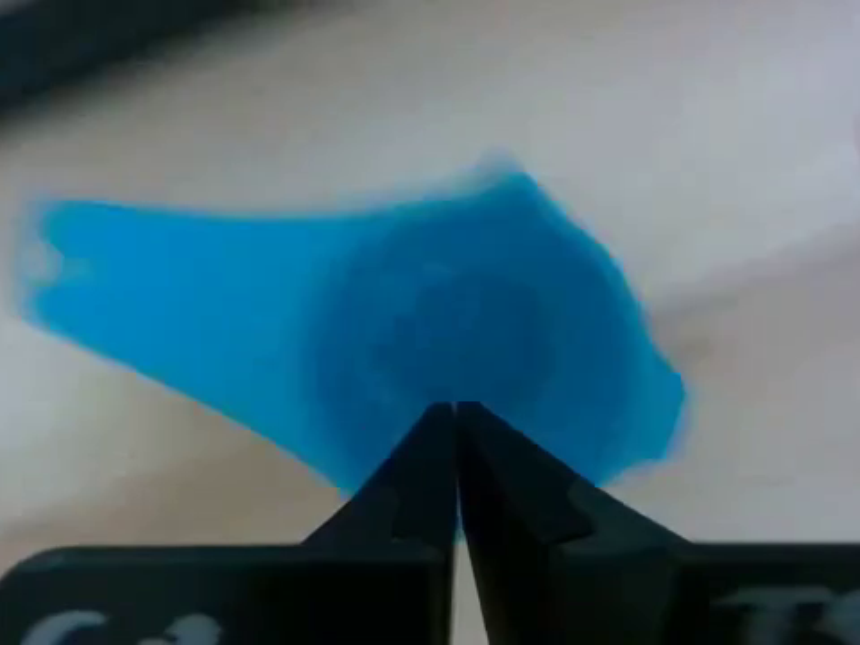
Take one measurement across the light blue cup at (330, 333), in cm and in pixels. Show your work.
True span ≈ 14.7 cm
Opposite edges: (73, 341), (646, 325)
Span in the image = √((646 − 73)² + (341 − 325)²) = 573 px
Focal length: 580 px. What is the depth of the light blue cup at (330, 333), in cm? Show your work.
Distance from the camera = focal length × true span ÷ span in the image = 580 × 14.7 ÷ 573 = 14.9 cm
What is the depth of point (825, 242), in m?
0.134
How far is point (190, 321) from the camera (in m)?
0.150
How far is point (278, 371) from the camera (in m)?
0.145
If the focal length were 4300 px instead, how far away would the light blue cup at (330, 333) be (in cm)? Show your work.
Distance from the camera = focal length × true span ÷ span in the image = 4300 × 14.7 ÷ 573 = 110.3 cm
